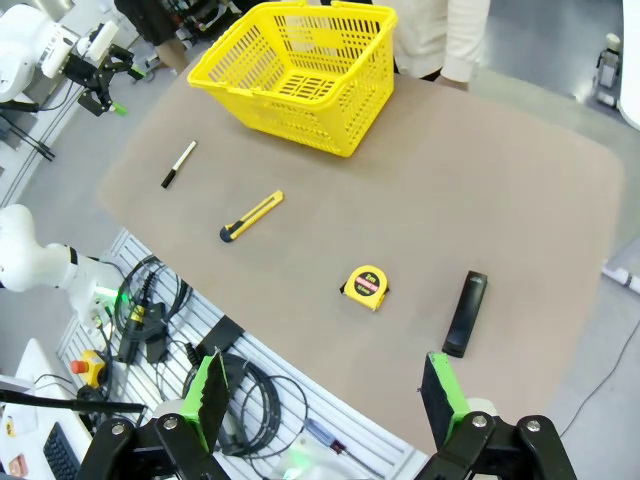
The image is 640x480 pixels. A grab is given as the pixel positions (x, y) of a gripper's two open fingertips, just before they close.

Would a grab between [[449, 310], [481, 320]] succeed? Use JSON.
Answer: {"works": true}

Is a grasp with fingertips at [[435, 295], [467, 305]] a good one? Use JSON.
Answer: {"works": false, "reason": "finger_hits_object"}

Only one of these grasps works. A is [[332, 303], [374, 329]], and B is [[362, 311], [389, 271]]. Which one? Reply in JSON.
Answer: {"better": "B", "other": "misses"}

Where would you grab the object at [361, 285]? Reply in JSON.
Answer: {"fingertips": [[349, 273], [391, 303]]}

